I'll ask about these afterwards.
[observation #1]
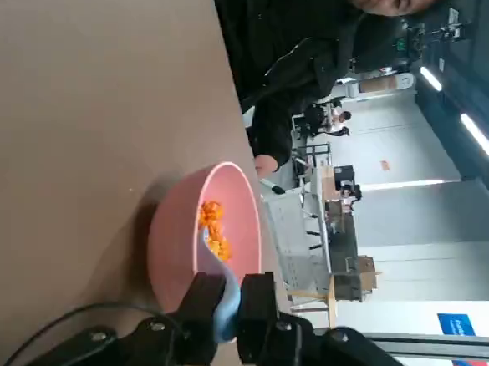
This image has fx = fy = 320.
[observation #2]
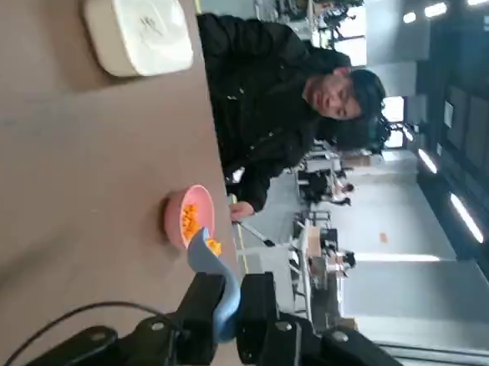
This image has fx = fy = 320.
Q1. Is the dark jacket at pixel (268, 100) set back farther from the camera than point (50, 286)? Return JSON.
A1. {"result": true}

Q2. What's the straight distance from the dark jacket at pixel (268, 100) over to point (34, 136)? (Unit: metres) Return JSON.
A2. {"result_m": 0.944}

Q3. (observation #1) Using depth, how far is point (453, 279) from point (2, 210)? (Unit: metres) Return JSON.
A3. {"result_m": 5.480}

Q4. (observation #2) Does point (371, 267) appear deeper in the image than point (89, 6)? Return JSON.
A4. {"result": true}

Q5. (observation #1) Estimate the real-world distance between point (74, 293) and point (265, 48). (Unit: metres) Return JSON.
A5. {"result_m": 0.749}

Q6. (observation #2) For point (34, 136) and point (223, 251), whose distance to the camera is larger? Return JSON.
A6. {"result": "point (223, 251)"}

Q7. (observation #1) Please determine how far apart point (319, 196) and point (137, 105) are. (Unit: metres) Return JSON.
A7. {"result_m": 2.145}

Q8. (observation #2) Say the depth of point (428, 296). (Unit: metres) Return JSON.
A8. {"result_m": 5.470}

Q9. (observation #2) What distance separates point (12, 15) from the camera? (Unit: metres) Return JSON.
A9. {"result_m": 0.352}

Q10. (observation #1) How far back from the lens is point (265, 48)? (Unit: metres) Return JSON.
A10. {"result_m": 0.797}

